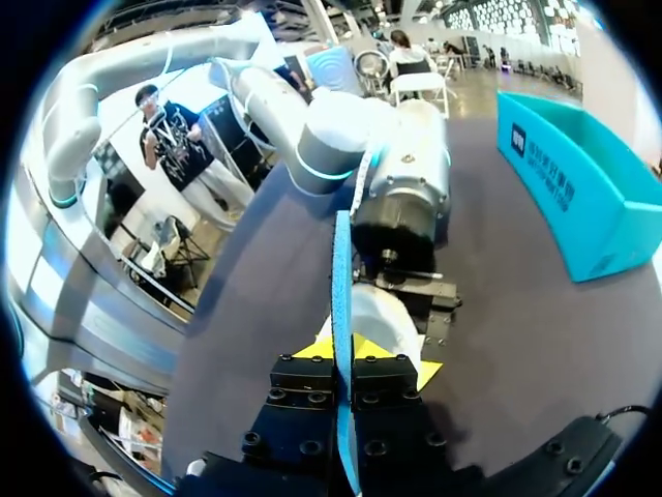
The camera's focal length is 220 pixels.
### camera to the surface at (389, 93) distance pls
Estimated at 98.6 inches.

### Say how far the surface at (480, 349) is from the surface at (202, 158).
approx 71.3 inches

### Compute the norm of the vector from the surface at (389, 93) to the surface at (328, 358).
The distance is about 136.4 inches.

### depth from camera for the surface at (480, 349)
It's 7.2 inches away.

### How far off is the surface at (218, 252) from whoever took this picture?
That's 75.2 inches.

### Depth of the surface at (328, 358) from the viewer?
I'd say 3.5 inches.

